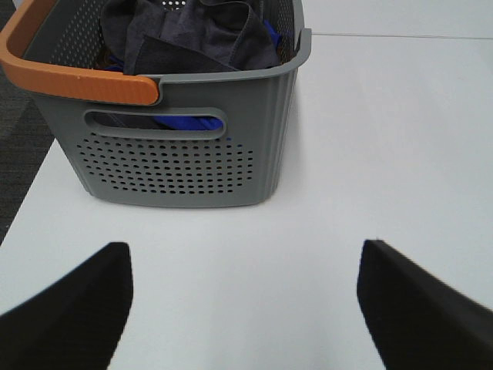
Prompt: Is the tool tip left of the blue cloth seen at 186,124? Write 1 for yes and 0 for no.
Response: 0

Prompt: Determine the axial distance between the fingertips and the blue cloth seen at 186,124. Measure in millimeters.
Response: About 324 millimeters, forward only.

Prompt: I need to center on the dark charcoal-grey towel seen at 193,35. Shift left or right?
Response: I'm going with left.

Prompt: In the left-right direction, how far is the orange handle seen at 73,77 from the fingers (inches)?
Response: Just about 4.9 inches left.

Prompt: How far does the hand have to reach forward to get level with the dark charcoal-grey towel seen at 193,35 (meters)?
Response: The dark charcoal-grey towel seen at 193,35: 0.428 meters.

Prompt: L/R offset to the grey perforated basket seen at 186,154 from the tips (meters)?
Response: Around 0.053 meters left.

